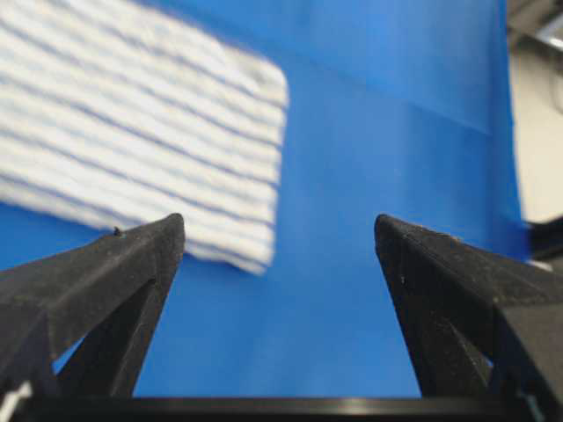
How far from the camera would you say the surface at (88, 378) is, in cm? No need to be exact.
approximately 12 cm

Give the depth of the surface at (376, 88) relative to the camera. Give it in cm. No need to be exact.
approximately 41 cm

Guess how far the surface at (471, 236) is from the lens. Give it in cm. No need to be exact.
approximately 40 cm

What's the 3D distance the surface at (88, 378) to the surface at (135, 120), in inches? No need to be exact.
approximately 8 in

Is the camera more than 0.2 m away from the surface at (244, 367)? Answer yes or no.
yes

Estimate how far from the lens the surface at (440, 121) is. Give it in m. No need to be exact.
approximately 0.43 m

